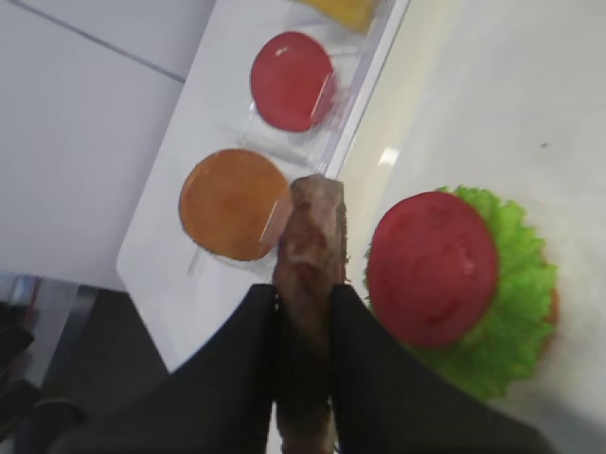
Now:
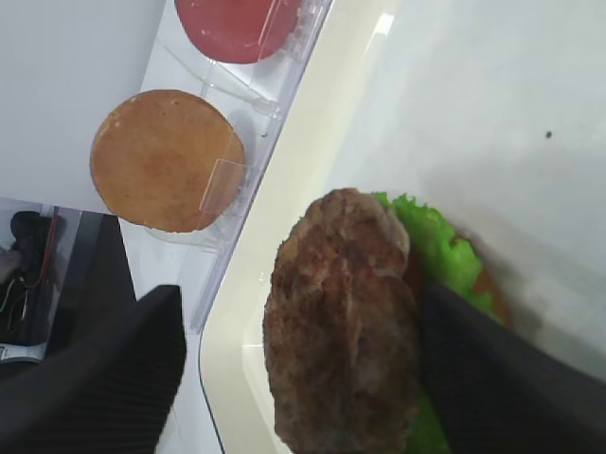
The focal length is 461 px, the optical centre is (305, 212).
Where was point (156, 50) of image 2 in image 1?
[171, 139]
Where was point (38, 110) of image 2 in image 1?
[57, 189]
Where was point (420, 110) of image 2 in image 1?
[447, 146]
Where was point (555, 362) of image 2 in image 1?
on the gripper
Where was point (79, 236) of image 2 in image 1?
[72, 314]
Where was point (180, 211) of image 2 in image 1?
[244, 242]
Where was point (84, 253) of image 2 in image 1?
[75, 331]
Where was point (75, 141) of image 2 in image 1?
[86, 218]
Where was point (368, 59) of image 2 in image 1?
[401, 120]
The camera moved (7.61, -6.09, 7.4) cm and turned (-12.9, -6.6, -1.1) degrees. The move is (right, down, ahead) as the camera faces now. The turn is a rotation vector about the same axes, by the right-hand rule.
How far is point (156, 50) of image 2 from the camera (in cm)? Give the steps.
In image 1: (171, 139)
Lens distortion: small
Without the rotation = (171, 139) rotated by (12.9, 6.6, 1.1) degrees = (223, 28)
Parallax in x = 223 - 156 = 67 px
Pixels from centre = 223 - 305 = -82 px
Depth = (focal length * move right - pixels from centre * move ahead) / parallax = (461 * 7.61 - (-82) * 7.4) / 67 = (3508.21 - (-606.8)) / 67 = 4115.01 / 67 = 61.4 cm
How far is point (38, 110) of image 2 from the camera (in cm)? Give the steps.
In image 1: (57, 189)
Lens distortion: small
Without the rotation = (57, 189) rotated by (12.9, 6.6, 1.1) degrees = (116, 82)
Parallax in x = 116 - 38 = 78 px
Pixels from centre = 116 - 305 = -189 px
Depth = (focal length * move right - pixels from centre * move ahead) / parallax = (461 * 7.61 - (-189) * 7.4) / 78 = (3508.21 - (-1398.6)) / 78 = 4906.81 / 78 = 62.9 cm
